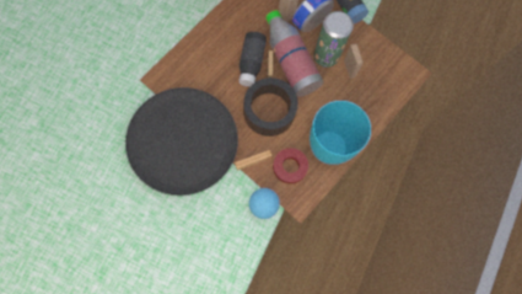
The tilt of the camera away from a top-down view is 16 deg.
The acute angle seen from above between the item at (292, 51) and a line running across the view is 66 deg.
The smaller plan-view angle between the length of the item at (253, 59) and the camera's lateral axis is 80 deg.
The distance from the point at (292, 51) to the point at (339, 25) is 10.8 cm.
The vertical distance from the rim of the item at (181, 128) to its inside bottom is 1.5 cm.
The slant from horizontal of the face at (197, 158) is 0 deg.
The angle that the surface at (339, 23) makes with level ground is 0 deg.
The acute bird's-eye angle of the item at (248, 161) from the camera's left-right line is 21 deg.
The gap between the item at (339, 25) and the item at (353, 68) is 1.0 cm.
